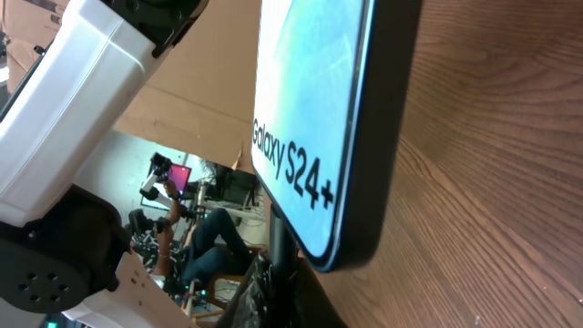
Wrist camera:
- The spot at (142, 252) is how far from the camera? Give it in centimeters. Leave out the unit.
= 176.5
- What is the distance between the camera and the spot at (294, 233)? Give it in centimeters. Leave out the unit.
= 7.6
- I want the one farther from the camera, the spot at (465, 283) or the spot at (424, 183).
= spot at (424, 183)
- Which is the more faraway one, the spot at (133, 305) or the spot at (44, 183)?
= spot at (133, 305)
